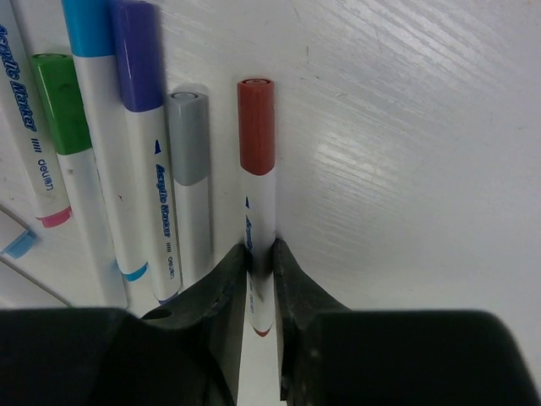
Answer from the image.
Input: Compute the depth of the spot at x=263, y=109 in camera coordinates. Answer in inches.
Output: around 4.2 in
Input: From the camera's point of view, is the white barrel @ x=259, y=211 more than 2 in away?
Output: yep
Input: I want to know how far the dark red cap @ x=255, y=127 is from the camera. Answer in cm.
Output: around 10.9 cm
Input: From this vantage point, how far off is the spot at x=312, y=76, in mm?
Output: around 107 mm
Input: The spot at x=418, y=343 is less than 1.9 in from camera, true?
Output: yep
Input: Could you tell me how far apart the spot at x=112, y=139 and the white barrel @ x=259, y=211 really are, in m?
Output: around 0.057 m
